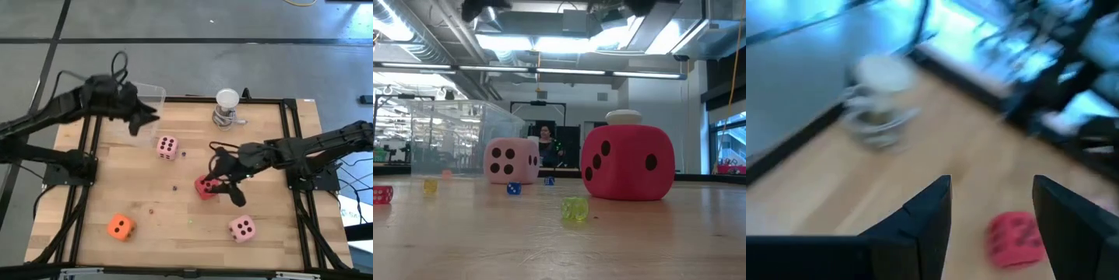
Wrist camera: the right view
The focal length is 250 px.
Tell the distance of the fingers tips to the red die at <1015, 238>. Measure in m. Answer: about 0.345 metres
